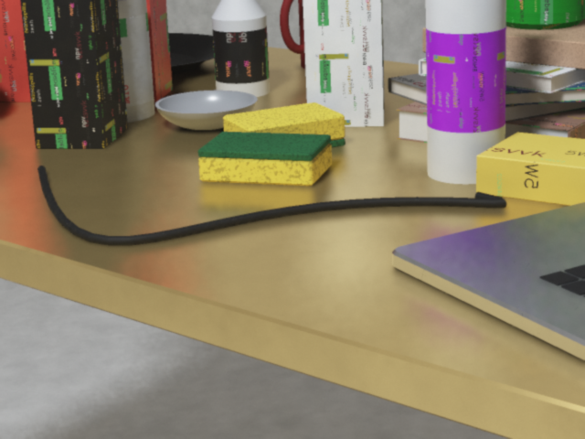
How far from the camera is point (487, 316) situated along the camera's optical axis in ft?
2.496

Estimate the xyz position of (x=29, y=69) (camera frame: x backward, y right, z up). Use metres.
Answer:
(-1.147, -0.226, 0.130)

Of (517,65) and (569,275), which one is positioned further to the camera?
(517,65)

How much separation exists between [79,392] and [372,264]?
5.102ft

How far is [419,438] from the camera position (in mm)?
2108

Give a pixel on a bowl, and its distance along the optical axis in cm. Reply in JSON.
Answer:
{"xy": [204, 105], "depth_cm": 125.9}

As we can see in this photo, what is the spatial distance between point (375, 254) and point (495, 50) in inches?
8.39

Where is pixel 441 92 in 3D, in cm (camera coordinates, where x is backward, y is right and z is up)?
(-99.9, 11.2, 9.5)

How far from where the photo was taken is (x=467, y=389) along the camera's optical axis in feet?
2.262

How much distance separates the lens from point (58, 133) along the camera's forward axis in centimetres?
116.0

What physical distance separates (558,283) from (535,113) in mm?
349

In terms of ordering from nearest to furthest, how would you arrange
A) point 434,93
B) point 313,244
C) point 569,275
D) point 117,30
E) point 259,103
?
point 569,275, point 313,244, point 434,93, point 117,30, point 259,103

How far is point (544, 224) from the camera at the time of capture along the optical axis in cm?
87.6

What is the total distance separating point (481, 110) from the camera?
0.996 metres

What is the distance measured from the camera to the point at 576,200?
0.946 m

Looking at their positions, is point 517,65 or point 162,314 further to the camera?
point 517,65

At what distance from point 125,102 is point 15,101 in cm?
18.9

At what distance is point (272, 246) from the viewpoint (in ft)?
2.932
